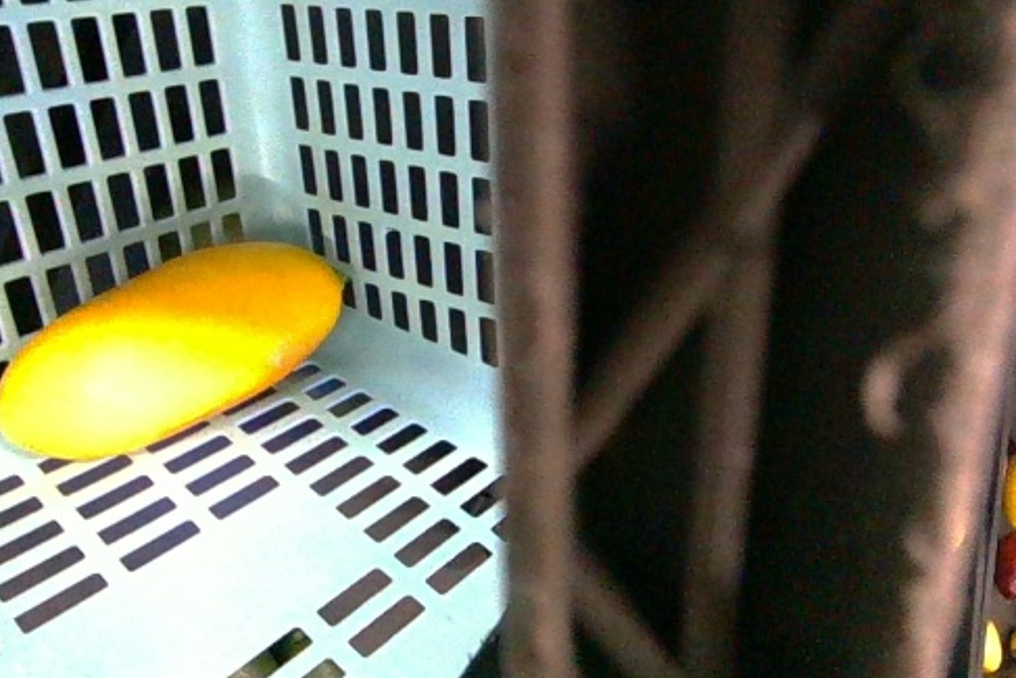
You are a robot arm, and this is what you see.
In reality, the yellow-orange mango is 2.1 inches wide.
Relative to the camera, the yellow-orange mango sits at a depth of 10.6 inches.
